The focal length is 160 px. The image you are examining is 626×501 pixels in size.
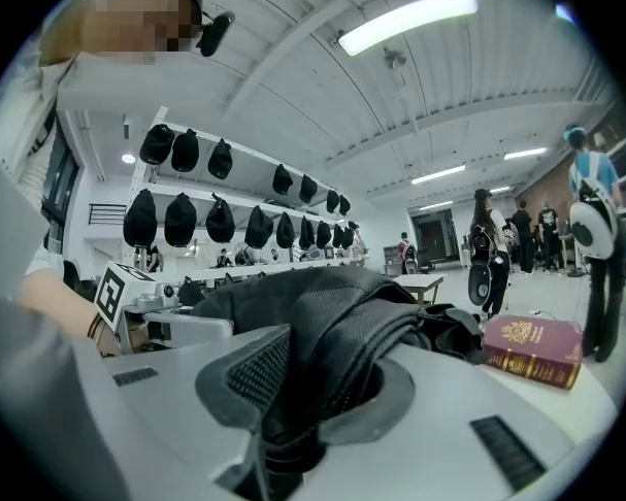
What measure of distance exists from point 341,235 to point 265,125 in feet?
5.951

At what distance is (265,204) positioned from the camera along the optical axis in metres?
1.018

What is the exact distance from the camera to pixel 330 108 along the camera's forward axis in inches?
62.36

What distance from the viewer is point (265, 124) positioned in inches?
67.05

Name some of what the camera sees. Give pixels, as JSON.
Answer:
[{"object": "backpack", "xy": [330, 313]}]

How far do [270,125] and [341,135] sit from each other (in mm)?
1092

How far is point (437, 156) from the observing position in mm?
2488

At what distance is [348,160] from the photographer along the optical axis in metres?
2.461

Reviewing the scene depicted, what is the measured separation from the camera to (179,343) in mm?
111

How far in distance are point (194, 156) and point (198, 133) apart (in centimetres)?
20.6

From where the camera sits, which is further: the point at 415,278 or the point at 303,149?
the point at 303,149

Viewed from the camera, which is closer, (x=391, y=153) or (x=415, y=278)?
(x=415, y=278)

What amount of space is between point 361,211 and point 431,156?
9.166ft

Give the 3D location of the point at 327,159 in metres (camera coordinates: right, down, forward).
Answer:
(0.277, -1.712, 2.667)

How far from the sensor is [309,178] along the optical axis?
1341 millimetres

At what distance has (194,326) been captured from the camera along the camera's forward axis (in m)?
0.123

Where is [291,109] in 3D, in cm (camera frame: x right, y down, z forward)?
(-26.1, -177.0, 154.6)

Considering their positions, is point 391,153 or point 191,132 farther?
point 391,153
